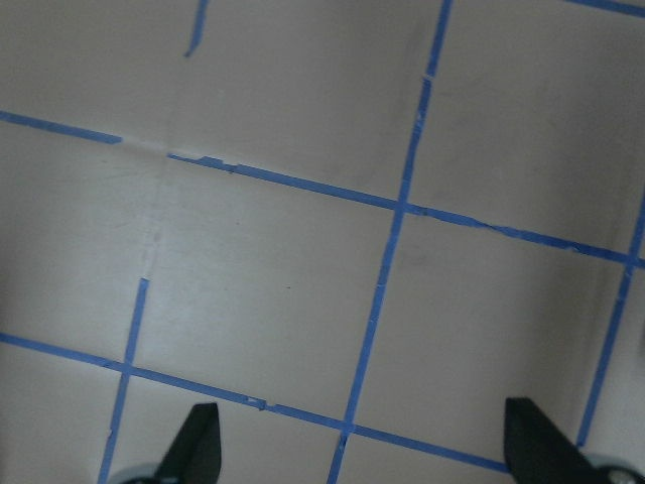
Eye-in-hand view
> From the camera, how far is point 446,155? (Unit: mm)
475 millimeters
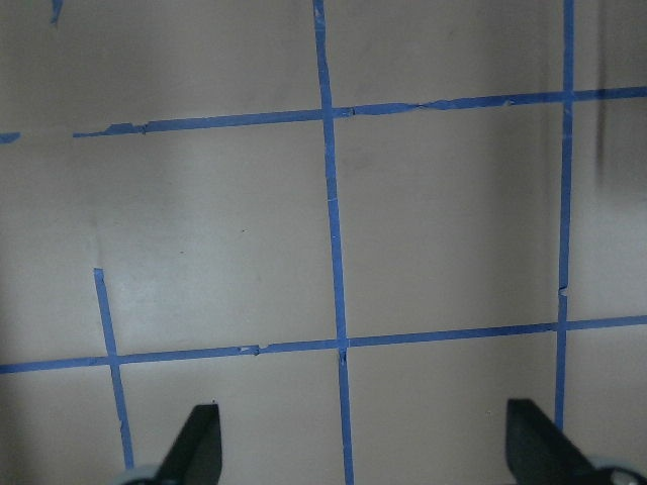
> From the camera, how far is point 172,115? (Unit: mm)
455 millimeters
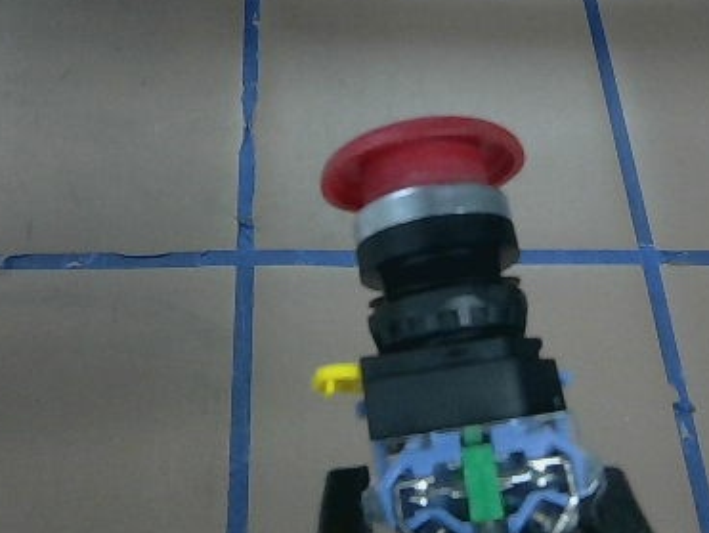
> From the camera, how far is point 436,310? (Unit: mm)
160 millimeters
